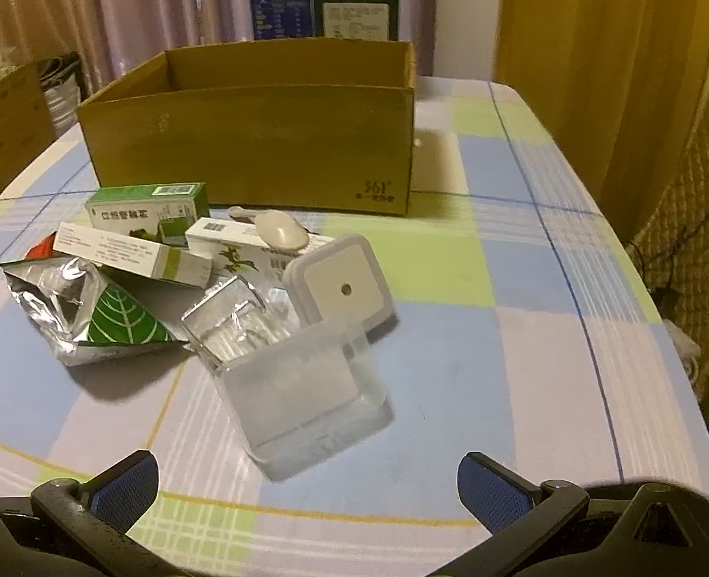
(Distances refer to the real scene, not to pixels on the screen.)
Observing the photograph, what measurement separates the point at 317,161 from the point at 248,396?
0.24 meters

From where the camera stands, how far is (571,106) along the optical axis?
2.878 ft

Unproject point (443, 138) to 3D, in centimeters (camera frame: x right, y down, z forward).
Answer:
(12.0, -19.9, 58.6)

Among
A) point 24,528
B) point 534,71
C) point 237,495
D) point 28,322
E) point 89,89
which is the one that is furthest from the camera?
point 89,89

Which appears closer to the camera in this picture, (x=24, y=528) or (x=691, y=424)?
(x=24, y=528)

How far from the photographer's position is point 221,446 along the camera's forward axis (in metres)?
0.24

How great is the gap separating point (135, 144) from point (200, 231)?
11.9cm

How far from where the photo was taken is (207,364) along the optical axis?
27.9 cm

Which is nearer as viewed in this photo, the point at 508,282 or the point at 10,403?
the point at 10,403

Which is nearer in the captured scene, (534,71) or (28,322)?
(28,322)

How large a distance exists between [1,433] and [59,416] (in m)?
0.05

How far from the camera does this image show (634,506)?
0.07 metres

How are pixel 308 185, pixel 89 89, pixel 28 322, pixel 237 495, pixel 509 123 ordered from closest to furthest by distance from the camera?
pixel 237 495, pixel 28 322, pixel 308 185, pixel 509 123, pixel 89 89

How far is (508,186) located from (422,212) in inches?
5.02

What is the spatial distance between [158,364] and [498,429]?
22.3 cm

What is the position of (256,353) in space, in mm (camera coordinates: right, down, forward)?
(-57, 37, 262)

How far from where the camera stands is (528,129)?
630mm

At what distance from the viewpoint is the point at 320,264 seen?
298 millimetres

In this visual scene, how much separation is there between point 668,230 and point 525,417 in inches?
37.55

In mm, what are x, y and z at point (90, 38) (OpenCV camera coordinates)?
(-862, -902, 1231)

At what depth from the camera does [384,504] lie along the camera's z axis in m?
0.22

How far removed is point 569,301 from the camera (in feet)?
1.17

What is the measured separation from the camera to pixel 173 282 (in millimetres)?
319
